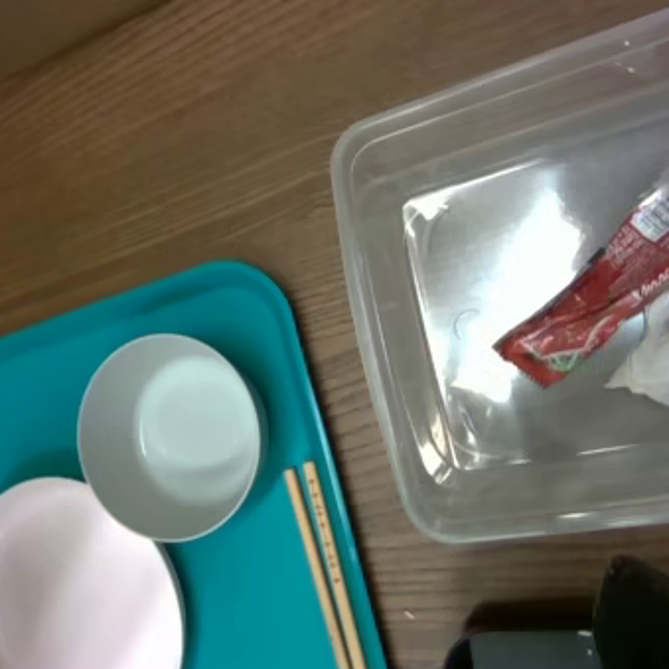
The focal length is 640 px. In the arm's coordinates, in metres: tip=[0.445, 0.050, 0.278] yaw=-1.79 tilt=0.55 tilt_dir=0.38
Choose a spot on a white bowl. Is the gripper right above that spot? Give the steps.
White bowl: at (166, 421)
Going straight down, the gripper lands at: (452, 422)
Gap right in the image ≈ -0.180 m
Gap up in the image ≈ -0.004 m
Image right, in the arm's axes = (cos(yaw), sin(yaw)) = (cos(-1.79), sin(-1.79)) = (-0.217, -0.976)
Image up, in the arm's axes = (-sin(yaw), cos(yaw)) = (0.976, -0.217)
Move = gap right × image right + gap up × image up = -0.180 × (-0.217, -0.976) + (-0.004) × (0.976, -0.217) = (0.035, 0.177) m
New position = tip + move = (0.445, 0.050) + (0.035, 0.177) = (0.480, 0.227) m
Distance to move = √(0.035² + 0.177²) = 0.180 m
Lined up (within 0.02 m)? 0.180 ≥ 0.02, so no
